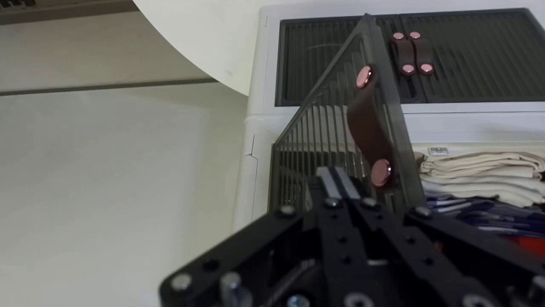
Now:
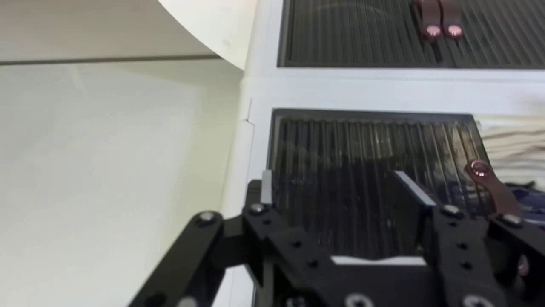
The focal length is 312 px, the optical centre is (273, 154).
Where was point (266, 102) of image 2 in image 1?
[266, 138]
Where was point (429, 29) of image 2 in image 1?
[404, 67]
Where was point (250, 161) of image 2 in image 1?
[255, 191]
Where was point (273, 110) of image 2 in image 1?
[272, 145]
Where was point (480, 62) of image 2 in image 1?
[449, 96]
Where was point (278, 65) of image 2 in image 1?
[276, 105]
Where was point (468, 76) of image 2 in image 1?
[437, 110]
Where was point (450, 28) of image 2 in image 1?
[423, 66]
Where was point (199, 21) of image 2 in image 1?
[203, 56]
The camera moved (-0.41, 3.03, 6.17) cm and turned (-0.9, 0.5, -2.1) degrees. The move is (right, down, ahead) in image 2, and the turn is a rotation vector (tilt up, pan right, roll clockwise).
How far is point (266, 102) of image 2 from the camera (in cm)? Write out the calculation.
Same point in image 1: (266, 138)
Lens distortion: small
With the camera's turn undone = (266, 138) rotated by (0.9, -0.5, 2.1) degrees = (264, 133)
Shift in y = 133 - 102 = 31 px
Pixels from centre = 133 - 154 = -21 px
Depth = (focal length * move down - pixels from centre * move ahead) / shift = (312 * 3.03 - (-21) * 6.17) / 31 = (945.36 - (-129.57)) / 31 = 1074.93 / 31 = 34.7 cm
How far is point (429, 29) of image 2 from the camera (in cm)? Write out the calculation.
Same point in image 1: (404, 67)
Lens distortion: small
With the camera's turn undone = (404, 67) rotated by (0.9, -0.5, 2.1) degrees = (405, 67)
Shift in y = 67 - 29 = 38 px
Pixels from centre = 67 - 154 = -87 px
Depth = (focal length * move down - pixels from centre * move ahead) / shift = (312 * 3.03 - (-87) * 6.17) / 38 = (945.36 - (-536.79)) / 38 = 1482.15 / 38 = 39.0 cm
